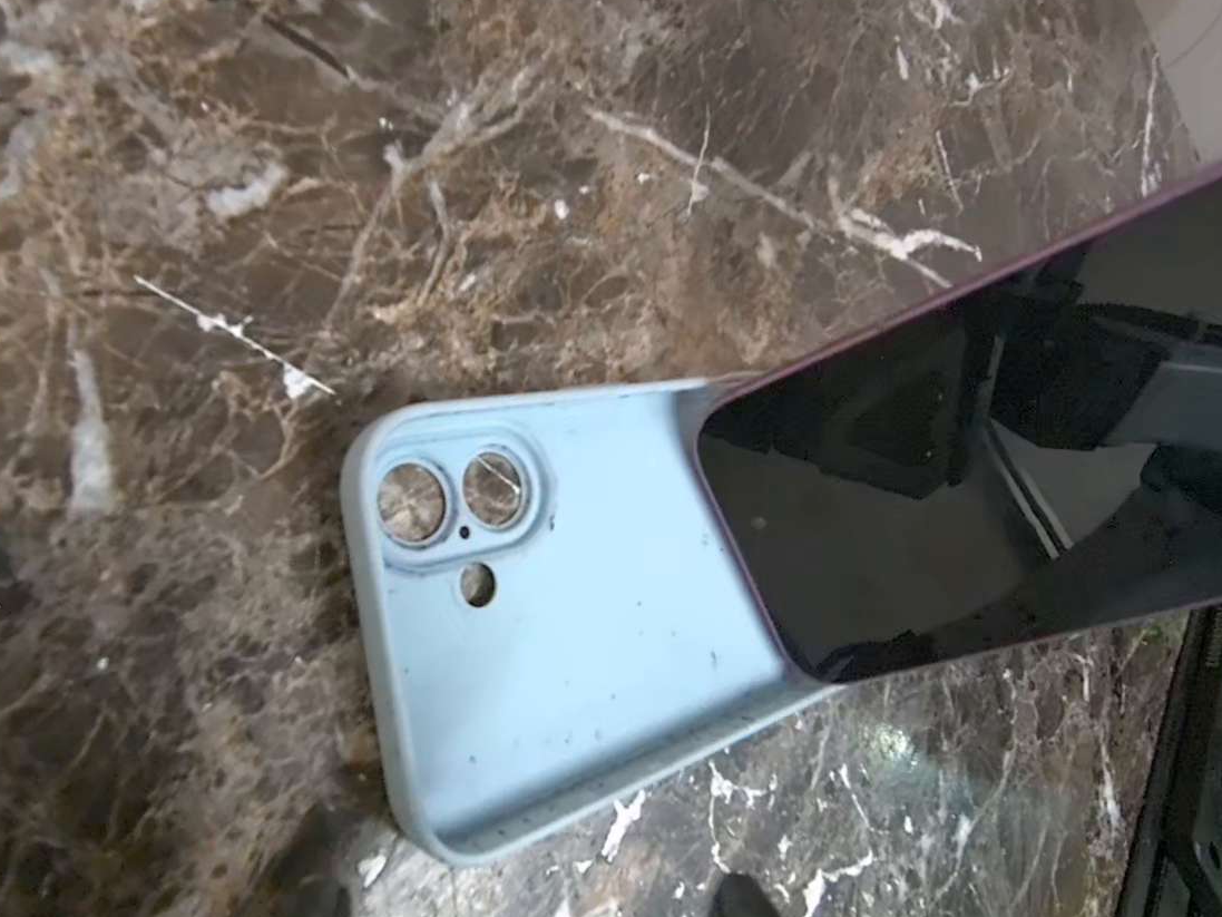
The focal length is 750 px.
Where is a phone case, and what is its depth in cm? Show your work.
Position in the image: (555, 695)
Opposite edges: (483, 399), (627, 794)
Size in pixels = sqrt((627 - 483)^2 + (794 - 399)^2) = 420 px
Actual size: about 7.9 cm
Distance from the camera = focal length * actual size / size in pixels = 750 * 7.9 / 420 = 14.1 cm
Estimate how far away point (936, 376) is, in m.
0.144
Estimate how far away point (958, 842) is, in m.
0.213
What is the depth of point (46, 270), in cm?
11.3
